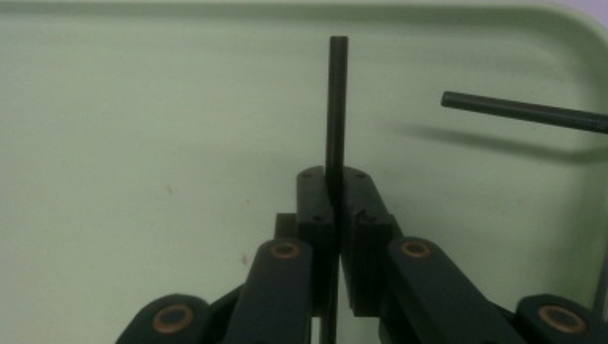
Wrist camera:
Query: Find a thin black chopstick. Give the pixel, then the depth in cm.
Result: (337, 100), 10 cm
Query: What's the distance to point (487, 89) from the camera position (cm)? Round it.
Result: Roughly 12 cm.
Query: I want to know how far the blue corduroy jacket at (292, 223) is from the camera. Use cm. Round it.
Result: Can't see any blue corduroy jacket.
